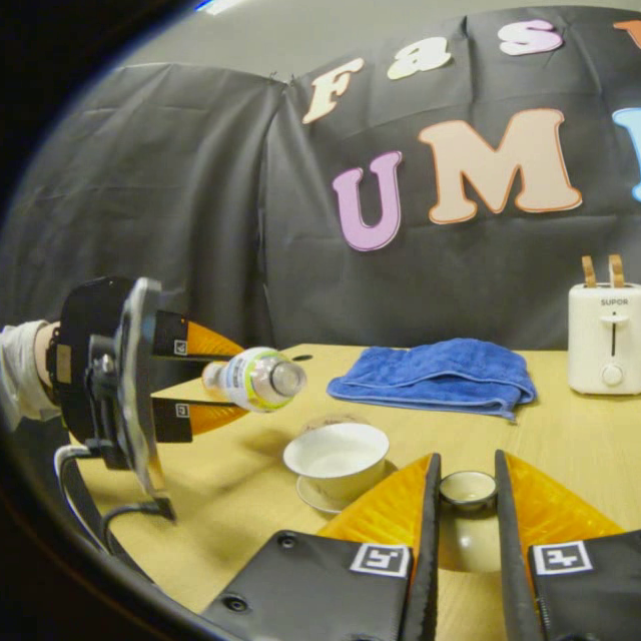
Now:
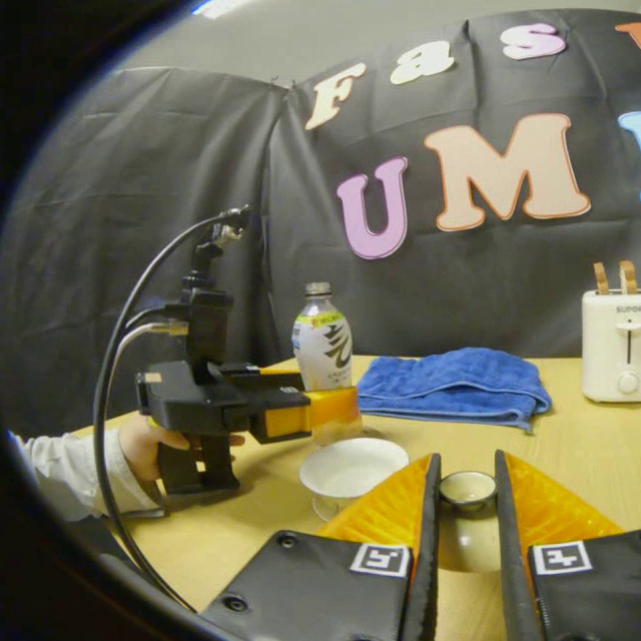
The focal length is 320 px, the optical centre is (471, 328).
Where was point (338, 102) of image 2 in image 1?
[335, 97]
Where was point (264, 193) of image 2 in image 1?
[261, 186]
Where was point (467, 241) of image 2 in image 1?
[459, 234]
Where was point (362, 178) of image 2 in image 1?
[357, 171]
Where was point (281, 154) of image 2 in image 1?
[279, 148]
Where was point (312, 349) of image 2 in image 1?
moved
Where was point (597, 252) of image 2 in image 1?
[588, 247]
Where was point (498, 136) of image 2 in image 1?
[491, 131]
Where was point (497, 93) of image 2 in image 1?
[492, 89]
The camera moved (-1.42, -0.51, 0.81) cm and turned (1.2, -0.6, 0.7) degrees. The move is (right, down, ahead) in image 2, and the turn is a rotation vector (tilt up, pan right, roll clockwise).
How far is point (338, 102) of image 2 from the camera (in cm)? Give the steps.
Same point in image 1: (335, 97)
Lens distortion: too large to triangulate
Depth by eye ≈ 76.6 cm
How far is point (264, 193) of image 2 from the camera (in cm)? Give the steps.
Same point in image 1: (261, 186)
Lens distortion: too large to triangulate
Depth by eye ≈ 87.2 cm
